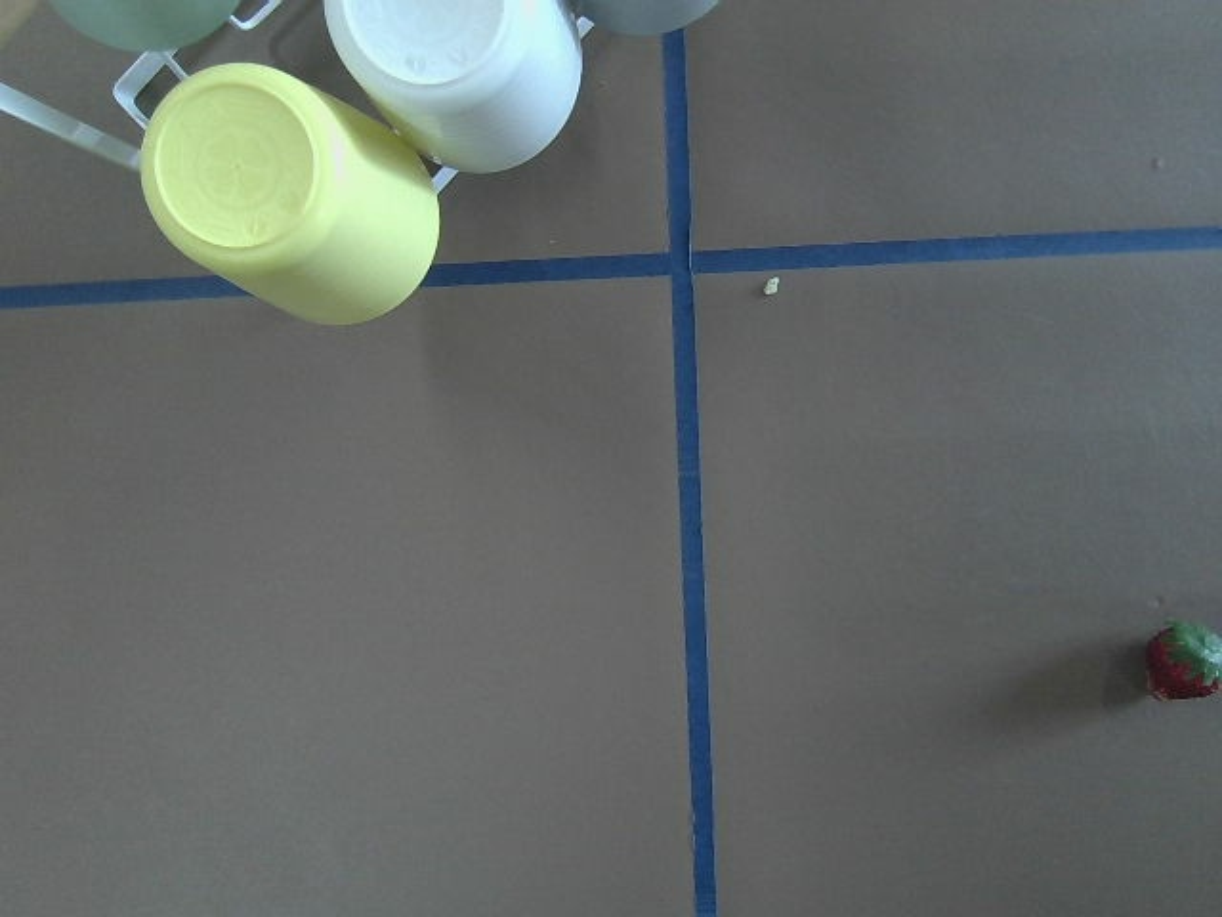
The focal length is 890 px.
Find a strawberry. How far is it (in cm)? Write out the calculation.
Position in the image: (1186, 650)
Edge pixels: (1183, 623), (1183, 698)
Apparent size = 698 - 623 = 75 px
Actual size ≈ 3.1 cm
Distance from the camera = focal length · actual size / apparent size = 890 · 3.1 / 75 = 36.8 cm
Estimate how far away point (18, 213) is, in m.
0.40
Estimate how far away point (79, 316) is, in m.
0.40
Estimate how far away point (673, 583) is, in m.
0.40
